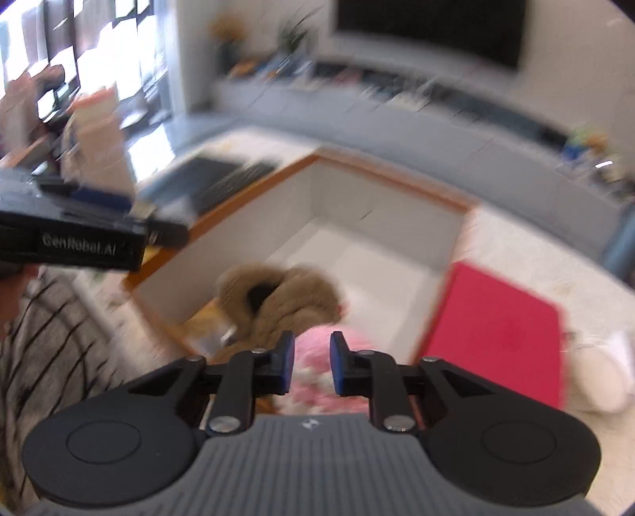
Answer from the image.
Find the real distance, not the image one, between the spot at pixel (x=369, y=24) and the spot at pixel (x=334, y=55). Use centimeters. The distance is about 38.2 cm.
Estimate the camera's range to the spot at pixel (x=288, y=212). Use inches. Close to 15.6 in.
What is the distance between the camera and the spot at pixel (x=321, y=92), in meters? Roughly 1.630 m from the viewpoint.
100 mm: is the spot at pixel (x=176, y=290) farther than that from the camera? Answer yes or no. Yes.
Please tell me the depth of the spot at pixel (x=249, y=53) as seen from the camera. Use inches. Approximately 75.0 in.
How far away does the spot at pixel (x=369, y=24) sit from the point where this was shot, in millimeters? 1303 mm.
